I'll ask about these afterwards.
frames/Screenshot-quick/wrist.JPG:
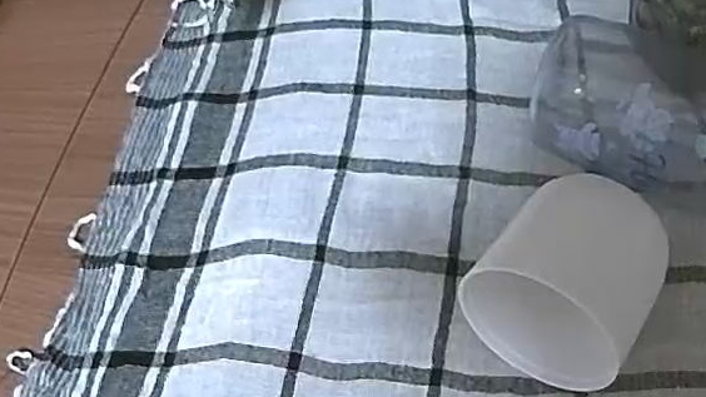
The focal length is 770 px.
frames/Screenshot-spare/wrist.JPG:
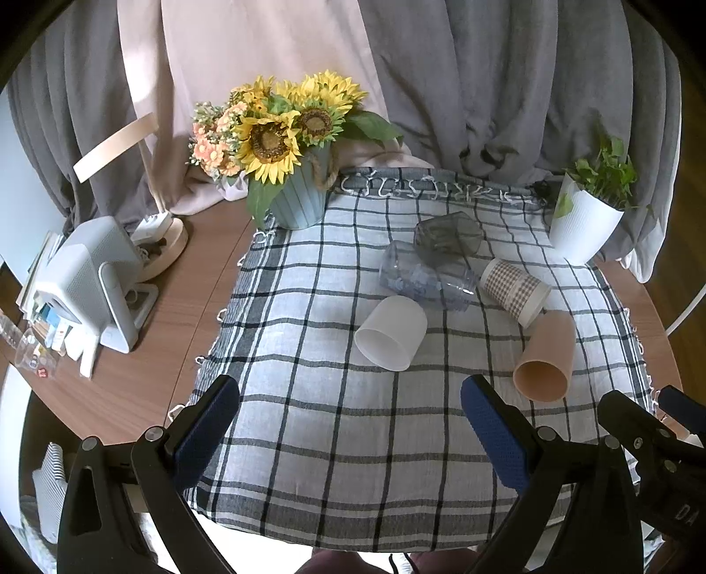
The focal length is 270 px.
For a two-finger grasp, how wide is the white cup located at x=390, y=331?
0.065 metres
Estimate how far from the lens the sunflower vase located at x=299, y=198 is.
0.419 metres
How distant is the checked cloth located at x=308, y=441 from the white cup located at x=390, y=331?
0.147 metres
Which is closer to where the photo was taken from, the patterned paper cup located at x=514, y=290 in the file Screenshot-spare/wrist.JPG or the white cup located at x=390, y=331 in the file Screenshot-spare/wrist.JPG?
The white cup
